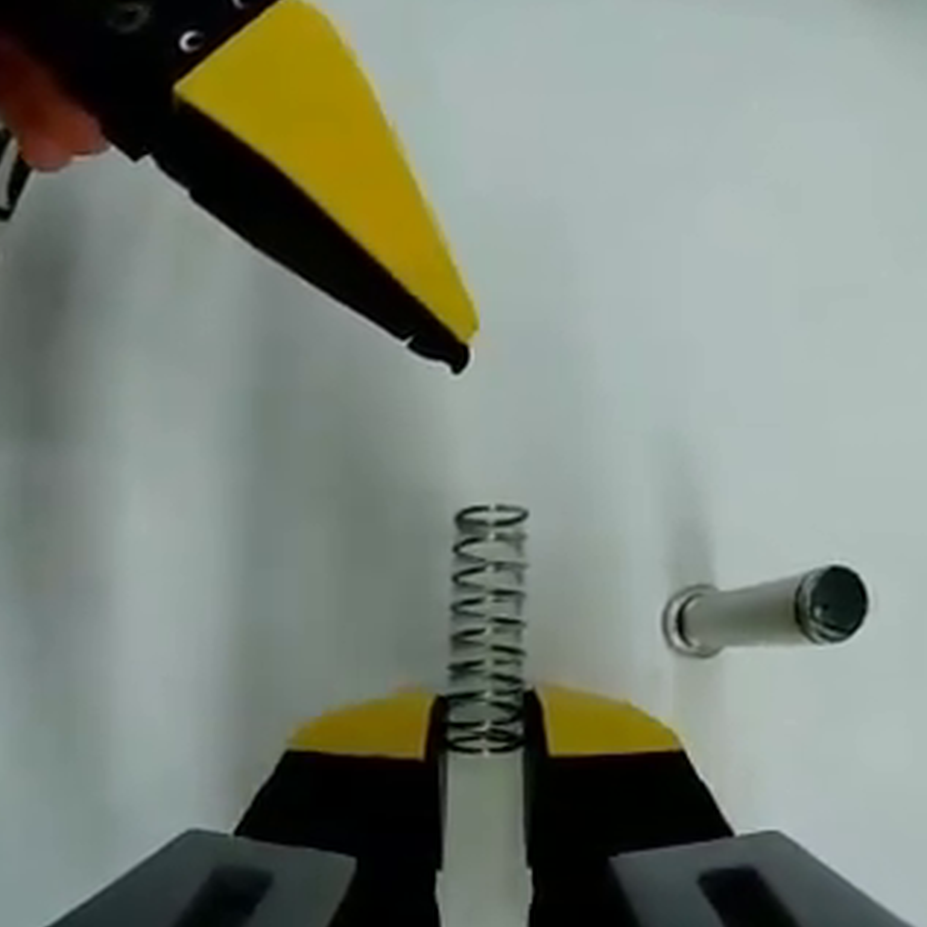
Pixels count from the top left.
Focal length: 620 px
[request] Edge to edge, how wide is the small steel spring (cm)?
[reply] The small steel spring: about 1.5 centimetres.
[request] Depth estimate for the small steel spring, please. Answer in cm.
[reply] 12.0 centimetres.
